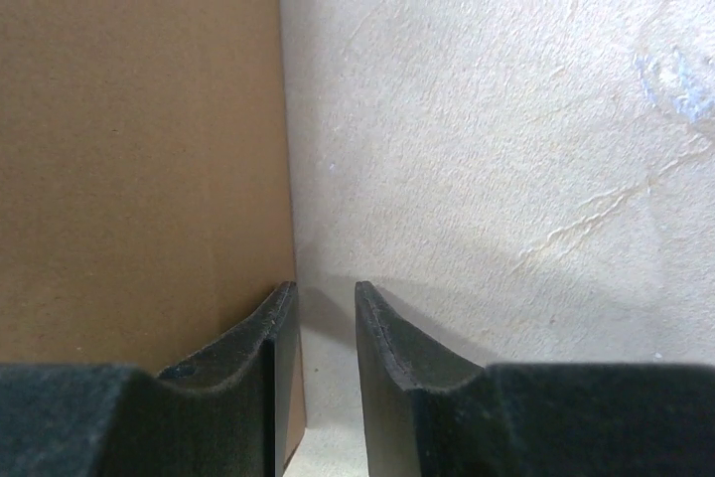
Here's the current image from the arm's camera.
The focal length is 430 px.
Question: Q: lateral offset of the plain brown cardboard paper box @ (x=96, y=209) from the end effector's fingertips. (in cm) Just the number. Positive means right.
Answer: -4.5

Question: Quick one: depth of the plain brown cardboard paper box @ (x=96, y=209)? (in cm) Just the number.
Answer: 8.6

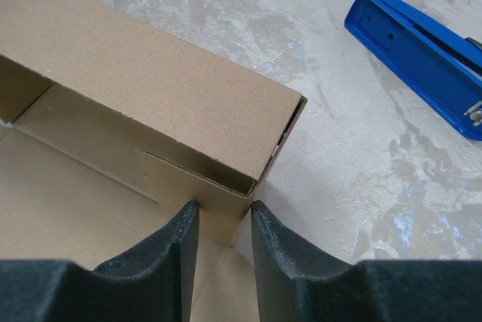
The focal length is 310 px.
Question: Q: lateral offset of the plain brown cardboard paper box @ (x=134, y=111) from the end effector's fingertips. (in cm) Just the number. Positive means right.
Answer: -3.4

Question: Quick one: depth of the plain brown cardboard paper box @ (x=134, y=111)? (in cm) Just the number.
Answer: 11.9

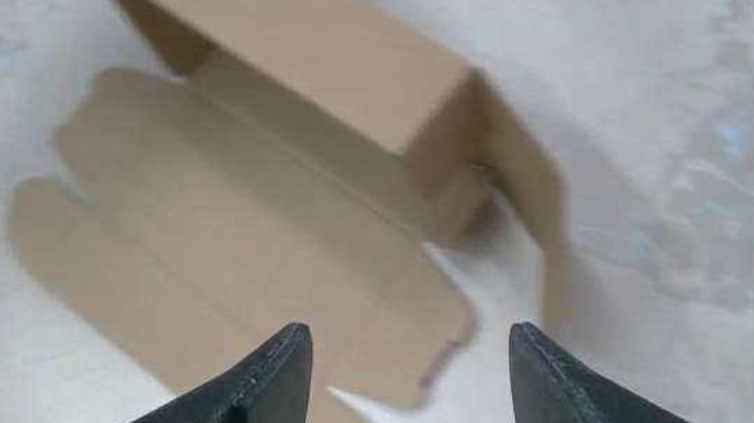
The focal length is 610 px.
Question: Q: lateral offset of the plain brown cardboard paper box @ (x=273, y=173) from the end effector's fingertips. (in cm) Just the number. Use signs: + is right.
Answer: -7.7

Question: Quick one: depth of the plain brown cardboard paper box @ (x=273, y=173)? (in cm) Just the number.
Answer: 34.0

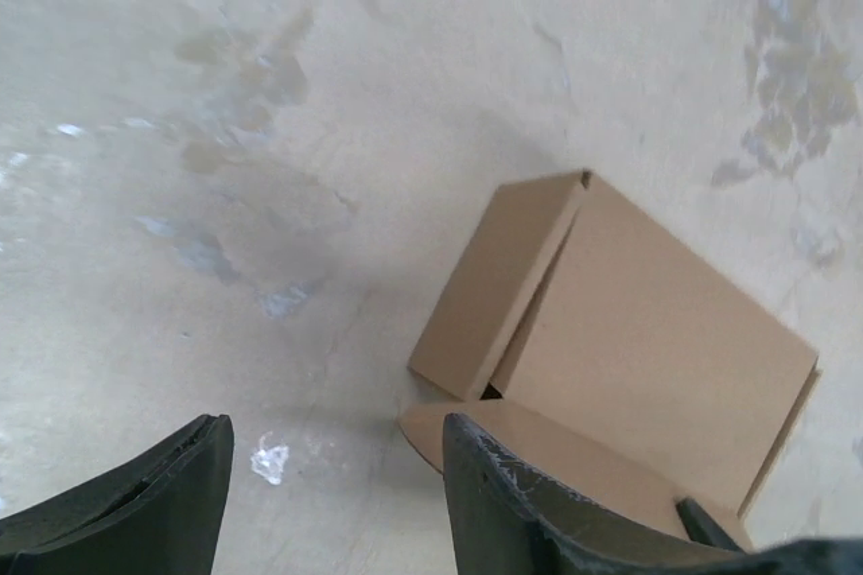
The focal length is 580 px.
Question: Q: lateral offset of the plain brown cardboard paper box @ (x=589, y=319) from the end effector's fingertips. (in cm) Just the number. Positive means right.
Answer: 9.1

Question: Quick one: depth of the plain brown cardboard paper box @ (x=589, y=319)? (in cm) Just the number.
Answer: 21.5

